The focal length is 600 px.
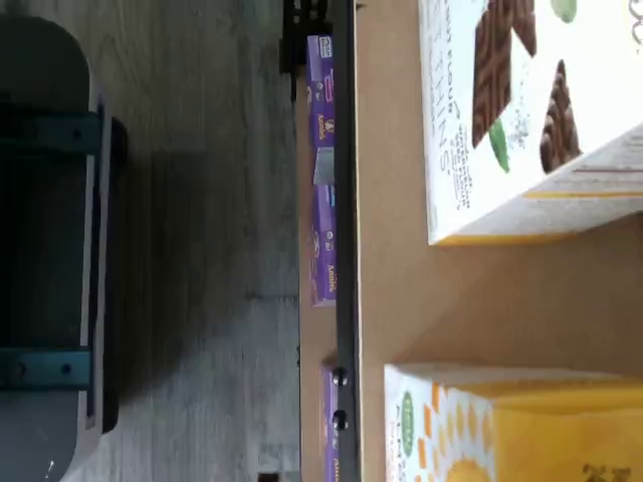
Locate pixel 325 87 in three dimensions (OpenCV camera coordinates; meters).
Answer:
(-0.006, -0.198, 0.731)

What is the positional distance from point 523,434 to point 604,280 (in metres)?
0.167

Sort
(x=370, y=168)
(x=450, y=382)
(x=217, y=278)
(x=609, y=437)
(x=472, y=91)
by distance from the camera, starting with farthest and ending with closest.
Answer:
(x=217, y=278)
(x=370, y=168)
(x=472, y=91)
(x=450, y=382)
(x=609, y=437)

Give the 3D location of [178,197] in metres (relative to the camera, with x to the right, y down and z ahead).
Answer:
(-0.245, -0.088, 0.981)

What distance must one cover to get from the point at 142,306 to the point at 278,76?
0.441 meters

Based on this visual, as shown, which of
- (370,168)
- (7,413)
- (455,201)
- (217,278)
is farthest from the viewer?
(217,278)

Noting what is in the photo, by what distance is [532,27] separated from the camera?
142 millimetres

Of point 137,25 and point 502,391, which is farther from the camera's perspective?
point 137,25

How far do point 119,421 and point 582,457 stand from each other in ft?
3.016

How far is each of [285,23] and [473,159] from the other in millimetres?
746

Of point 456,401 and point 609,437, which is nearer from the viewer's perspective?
point 609,437

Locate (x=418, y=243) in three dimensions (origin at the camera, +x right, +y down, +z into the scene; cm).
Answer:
(3.7, -0.4, 25.2)

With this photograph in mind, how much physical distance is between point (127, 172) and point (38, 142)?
0.376 m

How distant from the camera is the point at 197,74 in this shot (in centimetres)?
101.3

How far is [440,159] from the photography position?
22.5 centimetres

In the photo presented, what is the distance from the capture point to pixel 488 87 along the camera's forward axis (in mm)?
172

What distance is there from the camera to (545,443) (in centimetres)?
10.9

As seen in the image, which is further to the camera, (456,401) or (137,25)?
(137,25)

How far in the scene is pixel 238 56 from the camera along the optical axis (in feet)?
3.360

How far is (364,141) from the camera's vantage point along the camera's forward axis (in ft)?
0.840

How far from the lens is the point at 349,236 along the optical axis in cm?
28.2

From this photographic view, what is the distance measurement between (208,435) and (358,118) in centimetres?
78.0

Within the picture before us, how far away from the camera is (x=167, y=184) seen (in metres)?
0.982
